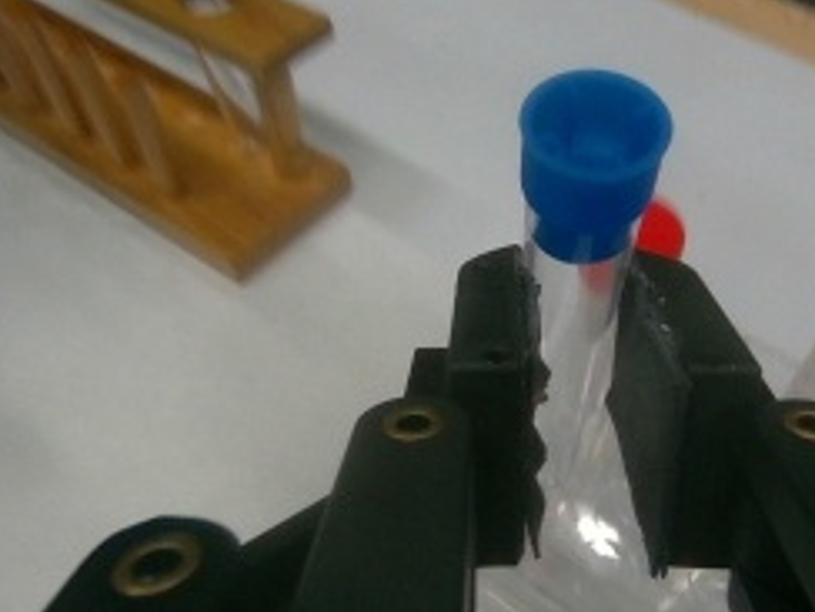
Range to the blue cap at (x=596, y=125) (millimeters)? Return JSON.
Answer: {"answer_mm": 68}
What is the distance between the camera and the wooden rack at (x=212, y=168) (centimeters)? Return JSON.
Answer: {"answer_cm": 30.6}
